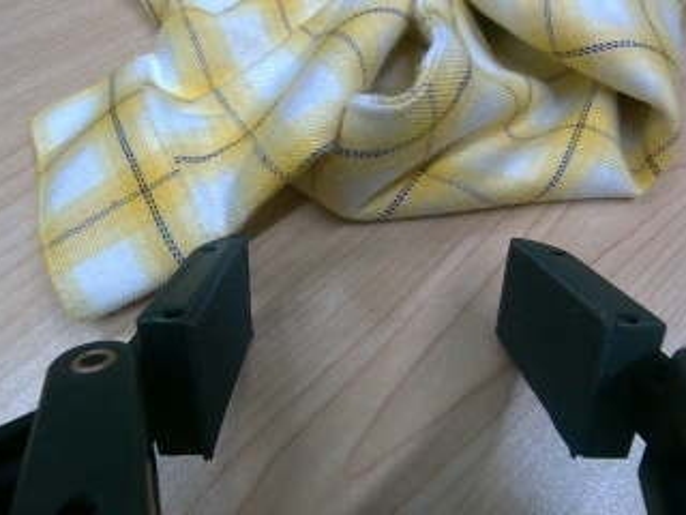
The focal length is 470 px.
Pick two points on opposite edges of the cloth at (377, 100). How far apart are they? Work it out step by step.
Physical size ~ 17.8 cm
Edges: (38, 177), (680, 33)
Size in the image = sqrt((680 - 38)**2 + (177 - 33)**2) = 658 px
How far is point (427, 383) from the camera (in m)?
0.102
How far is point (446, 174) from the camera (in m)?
0.117
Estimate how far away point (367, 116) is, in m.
0.096
